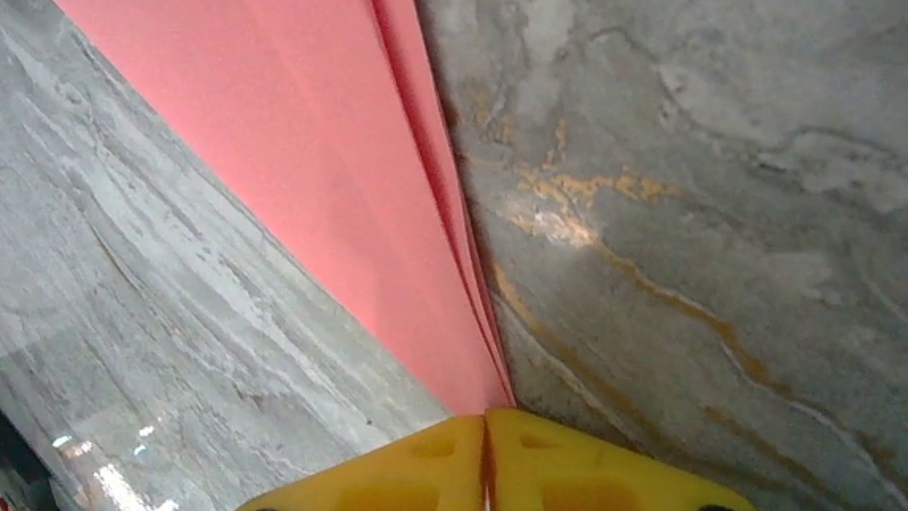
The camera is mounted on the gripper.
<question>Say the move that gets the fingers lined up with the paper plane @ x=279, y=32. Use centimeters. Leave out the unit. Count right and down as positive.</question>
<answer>[-3.2, -5.6]</answer>
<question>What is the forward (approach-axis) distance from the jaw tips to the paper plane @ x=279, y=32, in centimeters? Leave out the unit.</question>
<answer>2.6</answer>
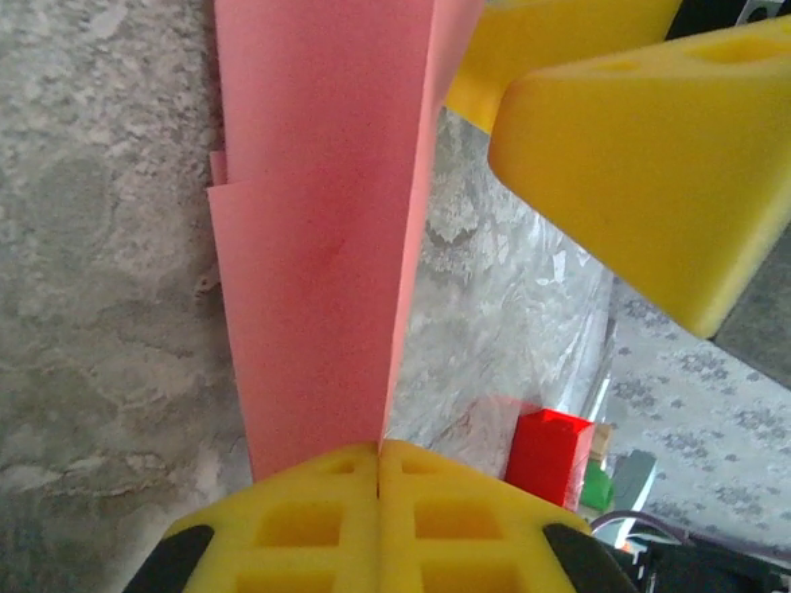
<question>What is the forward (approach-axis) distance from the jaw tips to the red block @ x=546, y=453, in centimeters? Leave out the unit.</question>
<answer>14.0</answer>
